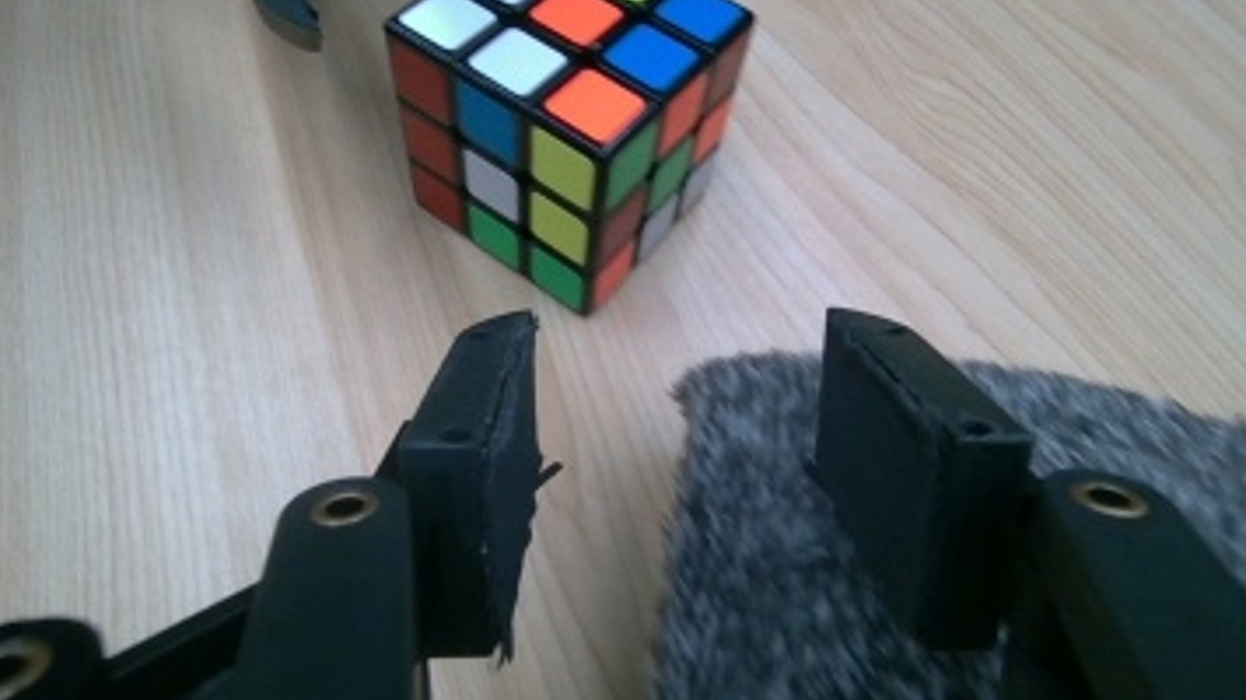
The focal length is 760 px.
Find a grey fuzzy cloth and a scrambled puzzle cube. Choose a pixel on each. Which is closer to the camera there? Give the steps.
Grey fuzzy cloth: pixel (785, 656), depth: about 12.3 cm
Scrambled puzzle cube: pixel (565, 57), depth: about 14.9 cm
Comparison: 12.3 < 14.9
Closer to the camera: grey fuzzy cloth
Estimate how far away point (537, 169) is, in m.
0.152
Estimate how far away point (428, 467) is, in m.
0.070
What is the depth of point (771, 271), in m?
0.198
